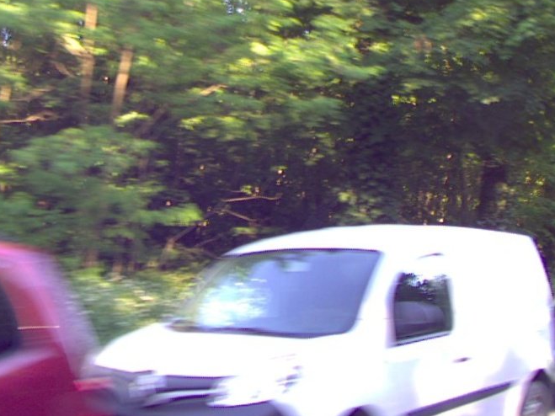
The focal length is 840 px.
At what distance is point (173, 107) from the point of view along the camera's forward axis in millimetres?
14504

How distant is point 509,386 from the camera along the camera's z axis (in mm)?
6479

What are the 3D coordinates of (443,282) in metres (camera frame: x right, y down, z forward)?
(1.14, 0.52, 6.24)

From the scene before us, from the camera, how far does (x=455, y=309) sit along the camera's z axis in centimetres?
611

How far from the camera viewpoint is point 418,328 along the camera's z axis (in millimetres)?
5301

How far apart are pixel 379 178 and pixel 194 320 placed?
13.0m

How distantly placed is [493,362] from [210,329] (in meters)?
2.07

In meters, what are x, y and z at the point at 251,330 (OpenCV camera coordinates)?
(-0.17, 0.72, 5.14)

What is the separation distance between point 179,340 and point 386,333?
1.24m

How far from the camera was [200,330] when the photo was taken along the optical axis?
5.33 m

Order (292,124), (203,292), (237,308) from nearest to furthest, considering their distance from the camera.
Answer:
(237,308)
(203,292)
(292,124)

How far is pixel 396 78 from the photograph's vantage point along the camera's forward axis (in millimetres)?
16139

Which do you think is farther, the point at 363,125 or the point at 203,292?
the point at 363,125

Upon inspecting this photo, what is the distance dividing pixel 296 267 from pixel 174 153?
747 inches

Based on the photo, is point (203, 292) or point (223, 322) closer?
point (223, 322)

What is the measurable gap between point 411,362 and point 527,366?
1747mm

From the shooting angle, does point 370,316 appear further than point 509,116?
No

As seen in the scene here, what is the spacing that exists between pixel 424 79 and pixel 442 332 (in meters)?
10.5

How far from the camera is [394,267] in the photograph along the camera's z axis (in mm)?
5508

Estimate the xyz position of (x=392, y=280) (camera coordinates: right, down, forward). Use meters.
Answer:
(0.69, 0.44, 5.39)

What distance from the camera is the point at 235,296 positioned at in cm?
574

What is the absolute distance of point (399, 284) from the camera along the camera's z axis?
6.43m

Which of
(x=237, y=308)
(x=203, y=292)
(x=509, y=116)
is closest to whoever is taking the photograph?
(x=237, y=308)
